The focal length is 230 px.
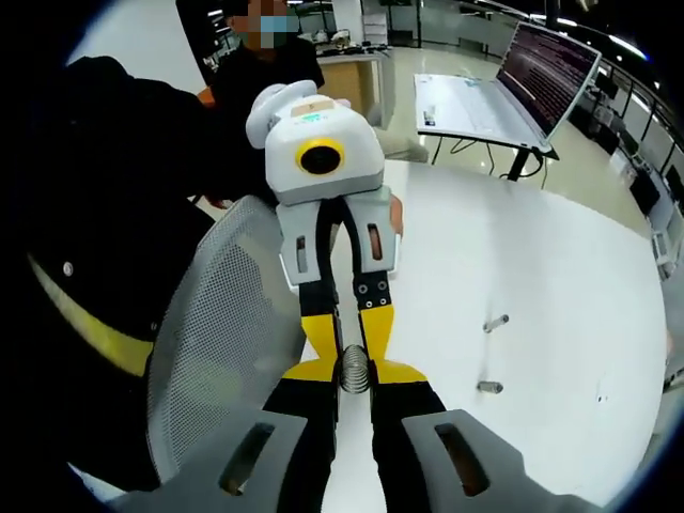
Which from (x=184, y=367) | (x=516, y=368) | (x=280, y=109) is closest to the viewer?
(x=280, y=109)

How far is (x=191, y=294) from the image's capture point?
0.674 feet

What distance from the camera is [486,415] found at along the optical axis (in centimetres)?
22.2

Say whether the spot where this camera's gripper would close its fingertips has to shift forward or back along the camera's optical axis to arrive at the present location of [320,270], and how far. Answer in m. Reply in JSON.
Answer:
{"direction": "forward", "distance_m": 0.021}

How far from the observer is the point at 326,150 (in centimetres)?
11.2

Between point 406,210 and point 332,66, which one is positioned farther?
point 332,66

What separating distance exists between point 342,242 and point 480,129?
1.051ft

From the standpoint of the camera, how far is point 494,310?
0.293 m

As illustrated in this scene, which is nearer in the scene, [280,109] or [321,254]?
[280,109]

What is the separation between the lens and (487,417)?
22.0cm

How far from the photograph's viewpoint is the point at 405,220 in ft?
1.280

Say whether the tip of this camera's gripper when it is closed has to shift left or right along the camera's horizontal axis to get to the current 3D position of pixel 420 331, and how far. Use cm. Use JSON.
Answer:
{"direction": "right", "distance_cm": 9.3}

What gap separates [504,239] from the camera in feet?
1.136

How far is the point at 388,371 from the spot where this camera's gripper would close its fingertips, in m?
0.039

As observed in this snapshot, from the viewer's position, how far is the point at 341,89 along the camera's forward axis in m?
1.498

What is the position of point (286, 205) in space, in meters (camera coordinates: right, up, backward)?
(-0.047, 0.041, -0.158)

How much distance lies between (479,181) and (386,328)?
44.6 cm

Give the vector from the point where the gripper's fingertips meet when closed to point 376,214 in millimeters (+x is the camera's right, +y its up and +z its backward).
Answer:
(14, 95, -29)

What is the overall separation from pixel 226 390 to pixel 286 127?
0.977 ft

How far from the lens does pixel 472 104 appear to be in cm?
34.0

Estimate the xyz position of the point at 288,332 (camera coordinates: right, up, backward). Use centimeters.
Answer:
(-9.7, -10.9, -32.5)

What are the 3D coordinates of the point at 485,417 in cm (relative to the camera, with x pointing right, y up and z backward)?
(18.9, -22.0, -22.0)

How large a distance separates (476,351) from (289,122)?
33.8 cm

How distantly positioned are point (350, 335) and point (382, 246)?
0.199m

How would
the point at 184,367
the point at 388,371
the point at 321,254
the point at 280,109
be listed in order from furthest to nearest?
1. the point at 184,367
2. the point at 321,254
3. the point at 280,109
4. the point at 388,371

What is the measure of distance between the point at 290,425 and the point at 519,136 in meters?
0.476

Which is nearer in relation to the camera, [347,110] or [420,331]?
[347,110]
